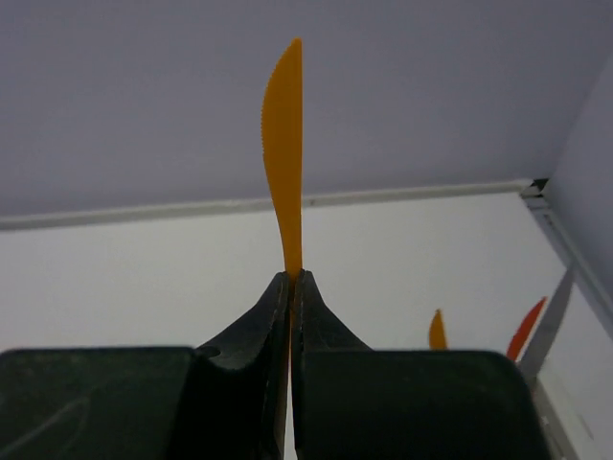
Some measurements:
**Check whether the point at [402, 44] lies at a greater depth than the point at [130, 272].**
no

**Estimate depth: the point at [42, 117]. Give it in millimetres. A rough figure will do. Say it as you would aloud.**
five hundred forty-three millimetres

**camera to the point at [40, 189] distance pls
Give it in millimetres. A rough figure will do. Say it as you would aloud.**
six hundred forty-three millimetres

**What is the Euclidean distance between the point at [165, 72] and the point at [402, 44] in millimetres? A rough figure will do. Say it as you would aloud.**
three hundred thirteen millimetres

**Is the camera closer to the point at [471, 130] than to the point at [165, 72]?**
no

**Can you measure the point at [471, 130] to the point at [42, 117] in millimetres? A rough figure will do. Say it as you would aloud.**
six hundred thirty-nine millimetres

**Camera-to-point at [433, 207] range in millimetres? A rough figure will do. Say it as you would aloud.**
six hundred seventeen millimetres

